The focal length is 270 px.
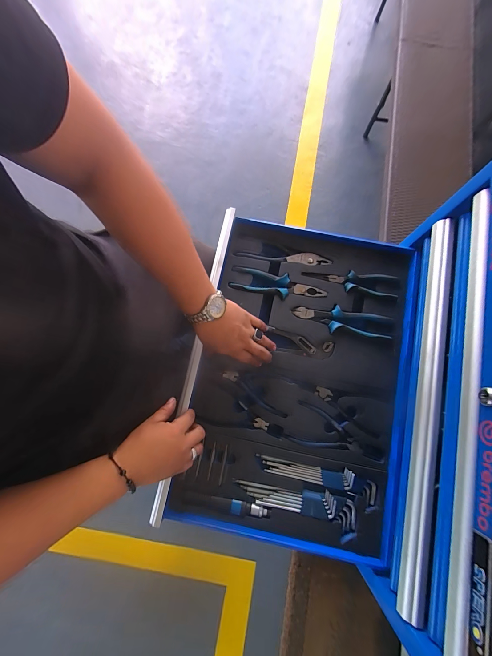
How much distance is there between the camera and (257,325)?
1.595 feet

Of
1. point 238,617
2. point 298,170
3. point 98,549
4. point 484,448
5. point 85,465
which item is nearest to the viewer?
point 484,448

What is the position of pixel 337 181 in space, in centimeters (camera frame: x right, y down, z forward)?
(50.9, -81.3, 149.2)

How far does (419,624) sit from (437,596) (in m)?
0.04

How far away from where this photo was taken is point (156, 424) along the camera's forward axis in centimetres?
41.5

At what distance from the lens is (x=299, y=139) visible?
153.6cm

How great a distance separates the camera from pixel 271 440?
1.652 feet

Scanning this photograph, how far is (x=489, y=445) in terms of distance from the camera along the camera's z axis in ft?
0.97

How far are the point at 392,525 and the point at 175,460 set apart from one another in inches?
15.51

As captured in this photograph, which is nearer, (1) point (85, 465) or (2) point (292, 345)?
(1) point (85, 465)

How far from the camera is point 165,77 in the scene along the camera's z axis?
5.222ft

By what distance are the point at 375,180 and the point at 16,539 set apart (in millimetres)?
1795

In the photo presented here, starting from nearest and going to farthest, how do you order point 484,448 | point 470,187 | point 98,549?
1. point 484,448
2. point 470,187
3. point 98,549

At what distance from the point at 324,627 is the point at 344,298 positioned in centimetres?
129.9

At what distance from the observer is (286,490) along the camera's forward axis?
48.9 centimetres

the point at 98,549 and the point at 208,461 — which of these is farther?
the point at 98,549

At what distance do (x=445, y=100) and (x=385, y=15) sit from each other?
95.1 cm

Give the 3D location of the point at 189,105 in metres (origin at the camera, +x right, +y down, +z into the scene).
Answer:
(-0.333, -1.304, 1.575)

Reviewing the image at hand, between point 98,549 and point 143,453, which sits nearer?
point 143,453

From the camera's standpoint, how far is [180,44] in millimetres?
1753

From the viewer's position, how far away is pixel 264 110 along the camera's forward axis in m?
1.56

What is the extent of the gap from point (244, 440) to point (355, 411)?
8.61 inches

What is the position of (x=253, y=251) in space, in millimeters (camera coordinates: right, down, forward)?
(17, -164, 577)
